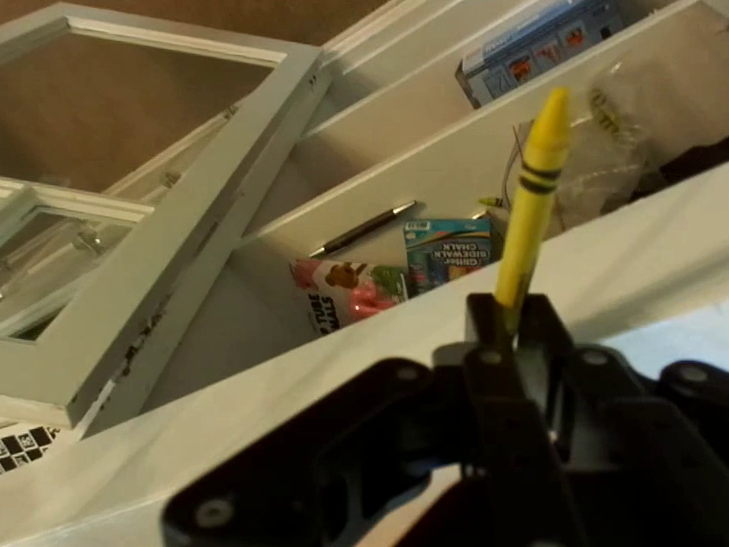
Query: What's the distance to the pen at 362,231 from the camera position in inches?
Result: 24.3 in.
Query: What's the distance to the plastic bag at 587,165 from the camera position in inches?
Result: 20.2 in.
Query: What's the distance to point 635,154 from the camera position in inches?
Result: 19.7 in.
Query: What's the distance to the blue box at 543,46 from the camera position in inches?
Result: 27.6 in.
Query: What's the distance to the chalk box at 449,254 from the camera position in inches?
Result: 23.3 in.
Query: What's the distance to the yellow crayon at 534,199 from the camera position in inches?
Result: 5.1 in.
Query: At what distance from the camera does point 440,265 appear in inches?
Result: 23.7 in.
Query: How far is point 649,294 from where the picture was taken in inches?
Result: 7.0 in.
